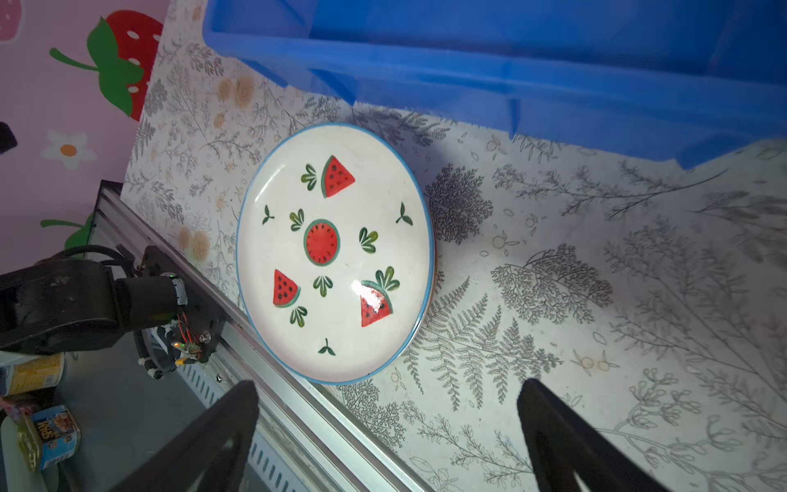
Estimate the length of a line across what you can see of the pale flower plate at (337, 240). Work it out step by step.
Physical span ≈ 20.4 cm
Opposite edges: (335, 124), (335, 383)
Span in pixels = 383 - 124 = 259 px
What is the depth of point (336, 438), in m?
0.273
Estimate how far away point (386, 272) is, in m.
0.224
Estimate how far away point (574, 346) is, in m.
0.193
